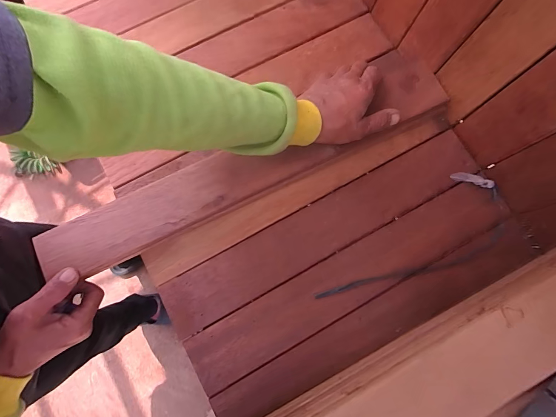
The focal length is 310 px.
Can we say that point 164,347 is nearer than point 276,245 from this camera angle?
No

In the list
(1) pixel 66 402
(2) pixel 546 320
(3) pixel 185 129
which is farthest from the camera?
(1) pixel 66 402

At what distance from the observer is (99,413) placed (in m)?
1.060

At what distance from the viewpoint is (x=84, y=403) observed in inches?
42.27

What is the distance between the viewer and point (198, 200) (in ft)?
1.159

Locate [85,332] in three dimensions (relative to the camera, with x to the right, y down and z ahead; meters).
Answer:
(-0.209, 0.134, 0.332)

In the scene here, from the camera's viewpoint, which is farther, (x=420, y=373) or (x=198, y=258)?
(x=198, y=258)

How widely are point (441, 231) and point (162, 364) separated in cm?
110.9

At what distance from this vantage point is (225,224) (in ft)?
1.219

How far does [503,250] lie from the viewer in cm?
36.8

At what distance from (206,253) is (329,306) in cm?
15.6

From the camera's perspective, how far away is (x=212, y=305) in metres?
0.353

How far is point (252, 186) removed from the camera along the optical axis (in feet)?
1.165

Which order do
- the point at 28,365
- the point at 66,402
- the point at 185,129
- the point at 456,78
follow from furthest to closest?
1. the point at 66,402
2. the point at 456,78
3. the point at 28,365
4. the point at 185,129

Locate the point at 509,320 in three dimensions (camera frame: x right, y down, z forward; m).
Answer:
(0.207, 0.100, 0.273)

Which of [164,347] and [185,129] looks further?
[164,347]

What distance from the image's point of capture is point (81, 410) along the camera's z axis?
1065mm

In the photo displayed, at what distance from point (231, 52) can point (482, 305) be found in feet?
1.391

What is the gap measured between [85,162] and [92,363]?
0.782 metres

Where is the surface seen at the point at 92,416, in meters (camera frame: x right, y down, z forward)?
(-0.643, 0.721, 1.057)

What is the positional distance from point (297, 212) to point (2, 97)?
0.281 metres

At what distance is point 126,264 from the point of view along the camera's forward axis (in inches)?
42.33

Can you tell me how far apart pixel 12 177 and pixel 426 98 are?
1.544 metres
